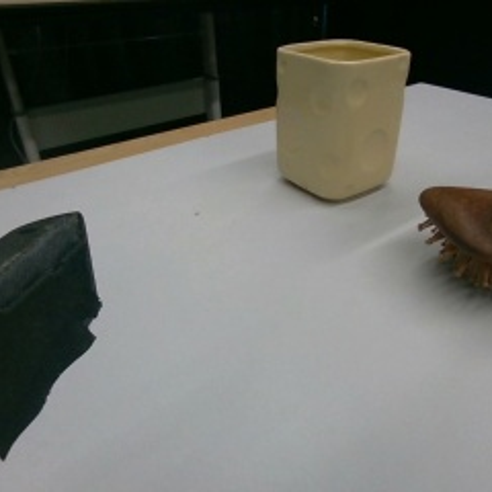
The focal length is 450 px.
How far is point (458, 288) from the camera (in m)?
0.275
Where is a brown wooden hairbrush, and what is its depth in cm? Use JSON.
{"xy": [488, 224], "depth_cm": 25.6}
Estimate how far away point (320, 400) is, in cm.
20.3
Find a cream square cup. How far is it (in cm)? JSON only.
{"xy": [341, 76], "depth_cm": 30.3}
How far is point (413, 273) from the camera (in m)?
0.286
